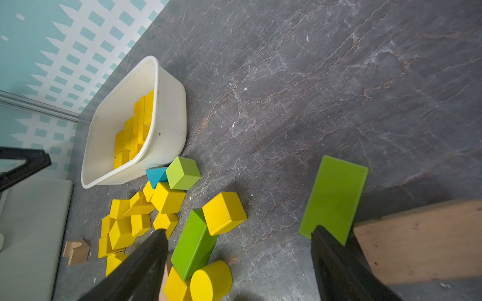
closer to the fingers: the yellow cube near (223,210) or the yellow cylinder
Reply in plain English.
It would be the yellow cube.
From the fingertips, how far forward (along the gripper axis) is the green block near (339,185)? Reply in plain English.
Still 3.2 cm.
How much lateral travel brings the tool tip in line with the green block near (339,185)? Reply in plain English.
Something like 7.0 cm to the right.
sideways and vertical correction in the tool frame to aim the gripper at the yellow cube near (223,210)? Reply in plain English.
You'd move 1.4 cm to the left and 3.9 cm down.
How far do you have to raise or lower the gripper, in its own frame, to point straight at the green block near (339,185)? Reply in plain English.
You need 1.2 cm up.
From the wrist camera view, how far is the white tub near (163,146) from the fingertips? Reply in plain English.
Close to 17.3 cm.
